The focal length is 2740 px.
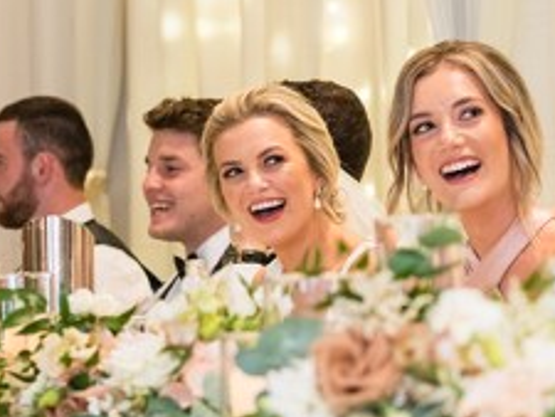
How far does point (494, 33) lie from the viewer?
6869 millimetres

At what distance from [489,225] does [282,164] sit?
0.62 meters

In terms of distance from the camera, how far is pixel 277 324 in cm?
270

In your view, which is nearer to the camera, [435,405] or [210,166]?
[435,405]

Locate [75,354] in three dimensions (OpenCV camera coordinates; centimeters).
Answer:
(-26, 19, 351)

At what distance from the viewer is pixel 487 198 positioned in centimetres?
502

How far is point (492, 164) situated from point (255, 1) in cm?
391

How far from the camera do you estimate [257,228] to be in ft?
18.1

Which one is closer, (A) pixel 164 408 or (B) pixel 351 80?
(A) pixel 164 408

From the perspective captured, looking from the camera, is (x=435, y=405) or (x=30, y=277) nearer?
(x=435, y=405)

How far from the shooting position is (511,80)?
508 cm

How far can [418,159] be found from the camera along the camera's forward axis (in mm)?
5119

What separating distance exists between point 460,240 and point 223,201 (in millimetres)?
2883

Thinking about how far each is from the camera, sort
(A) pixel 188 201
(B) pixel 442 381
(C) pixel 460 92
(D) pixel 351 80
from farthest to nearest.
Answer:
(D) pixel 351 80 → (A) pixel 188 201 → (C) pixel 460 92 → (B) pixel 442 381

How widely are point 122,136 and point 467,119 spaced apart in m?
5.38

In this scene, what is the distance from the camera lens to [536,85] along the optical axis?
22.4 ft

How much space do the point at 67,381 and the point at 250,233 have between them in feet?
6.81

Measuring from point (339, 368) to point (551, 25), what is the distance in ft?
14.4

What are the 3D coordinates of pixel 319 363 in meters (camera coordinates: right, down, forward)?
(0.04, 0.15, 2.56)

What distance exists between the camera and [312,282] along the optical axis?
2804mm

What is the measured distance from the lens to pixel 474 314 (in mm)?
2528

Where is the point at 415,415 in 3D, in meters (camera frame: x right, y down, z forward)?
(0.13, 0.19, 2.51)

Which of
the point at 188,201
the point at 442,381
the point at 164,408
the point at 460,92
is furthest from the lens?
the point at 188,201
